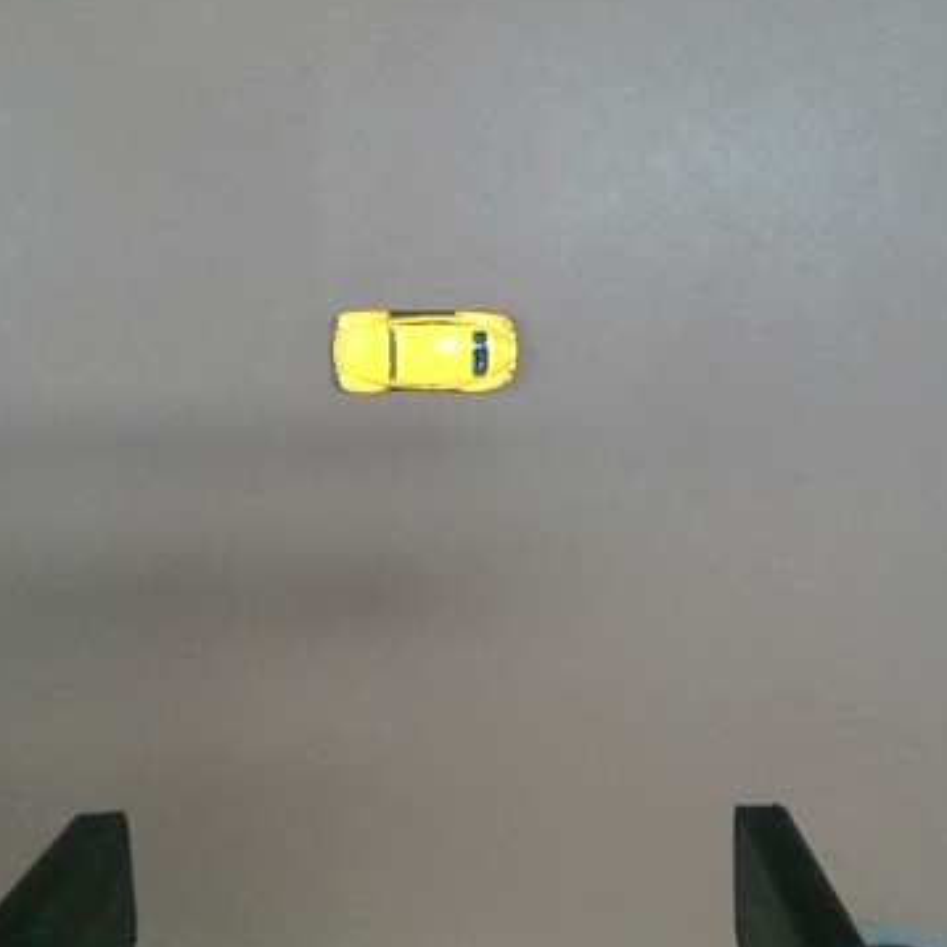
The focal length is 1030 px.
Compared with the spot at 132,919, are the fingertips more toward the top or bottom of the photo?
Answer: The fingertips are nearer the top of the photo than the spot at 132,919.
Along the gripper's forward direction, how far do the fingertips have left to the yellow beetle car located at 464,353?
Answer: Looks like 415 mm.
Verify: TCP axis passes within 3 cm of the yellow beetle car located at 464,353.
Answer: no
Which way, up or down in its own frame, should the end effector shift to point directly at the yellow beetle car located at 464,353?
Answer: Move the gripper up.
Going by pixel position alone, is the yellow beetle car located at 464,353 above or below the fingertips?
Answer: The yellow beetle car located at 464,353 appears above the fingertips in the photo.
